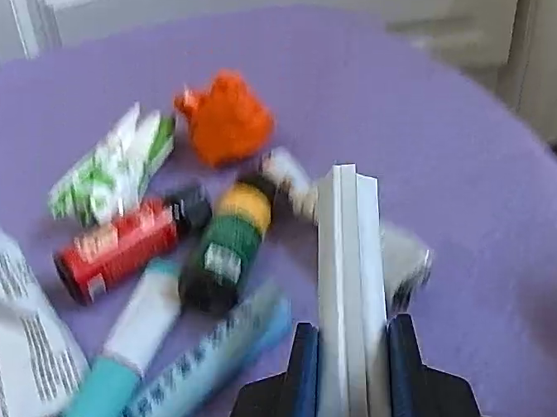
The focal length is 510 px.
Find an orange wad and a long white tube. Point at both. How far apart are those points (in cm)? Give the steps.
Orange wad: at (226, 117), depth ≈ 23.8 cm
Long white tube: at (346, 270), depth ≈ 12.6 cm
Gap across the image ≈ 8.5 cm
Depth gap = 23.8 - 12.6 = 11.2 cm
Distance = √(gap across the image² + depth gap²) = √(8.5² + 11.2²) = 14.1 cm
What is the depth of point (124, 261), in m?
0.185
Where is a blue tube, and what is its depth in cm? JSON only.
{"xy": [197, 385], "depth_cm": 14.8}
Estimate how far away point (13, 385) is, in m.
0.138
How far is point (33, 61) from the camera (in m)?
0.363
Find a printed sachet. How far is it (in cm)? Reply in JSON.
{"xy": [15, 336], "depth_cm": 15.2}
